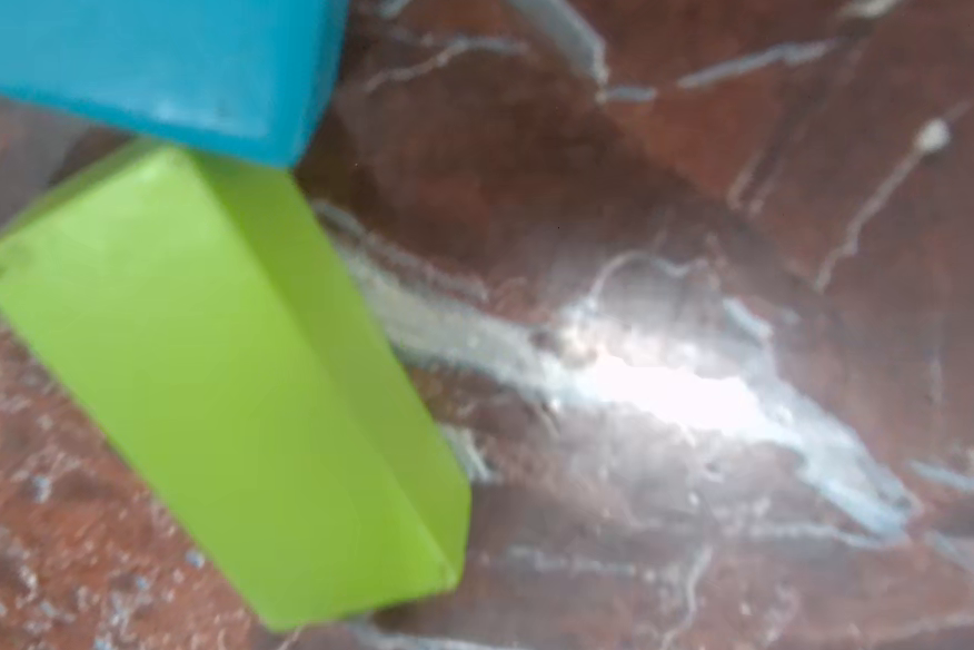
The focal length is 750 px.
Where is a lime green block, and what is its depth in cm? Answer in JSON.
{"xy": [171, 286], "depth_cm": 6.2}
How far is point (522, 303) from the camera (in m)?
0.074
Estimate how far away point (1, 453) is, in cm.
9.5
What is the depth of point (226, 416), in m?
0.068
